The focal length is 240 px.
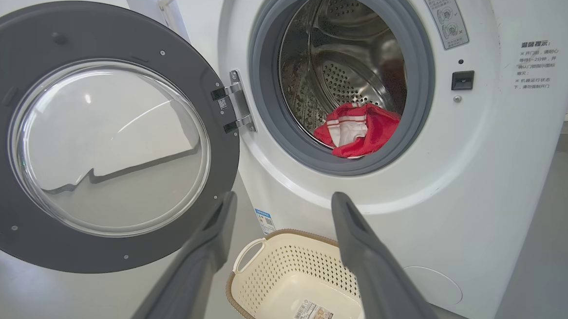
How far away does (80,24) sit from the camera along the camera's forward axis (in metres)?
0.314

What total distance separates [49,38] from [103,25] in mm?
71

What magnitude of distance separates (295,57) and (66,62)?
0.465 metres

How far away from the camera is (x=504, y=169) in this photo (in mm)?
268

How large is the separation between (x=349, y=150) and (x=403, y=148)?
0.139m

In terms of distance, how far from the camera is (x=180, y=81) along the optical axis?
1.332ft

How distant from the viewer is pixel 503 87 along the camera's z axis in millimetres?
234

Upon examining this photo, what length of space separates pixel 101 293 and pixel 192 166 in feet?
1.928

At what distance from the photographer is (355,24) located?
55.7cm

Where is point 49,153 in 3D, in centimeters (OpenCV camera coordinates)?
(-34.3, -0.8, 32.3)

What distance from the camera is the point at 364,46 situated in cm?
59.1

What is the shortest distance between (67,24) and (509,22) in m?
0.522

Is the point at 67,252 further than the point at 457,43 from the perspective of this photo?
Yes

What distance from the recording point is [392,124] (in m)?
0.447

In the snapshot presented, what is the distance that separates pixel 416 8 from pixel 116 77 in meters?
0.417

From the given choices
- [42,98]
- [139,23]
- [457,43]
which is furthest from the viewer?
[139,23]

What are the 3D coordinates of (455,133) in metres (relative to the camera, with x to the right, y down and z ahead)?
(0.216, -0.032, 0.297)

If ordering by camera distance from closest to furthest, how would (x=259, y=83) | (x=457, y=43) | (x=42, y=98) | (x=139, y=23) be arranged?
1. (x=457, y=43)
2. (x=42, y=98)
3. (x=139, y=23)
4. (x=259, y=83)

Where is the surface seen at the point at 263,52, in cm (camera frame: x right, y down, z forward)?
(-3.5, -19.2, 42.0)

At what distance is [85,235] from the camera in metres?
0.370

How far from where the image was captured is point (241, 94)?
48.9 cm

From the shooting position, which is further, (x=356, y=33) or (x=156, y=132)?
(x=356, y=33)
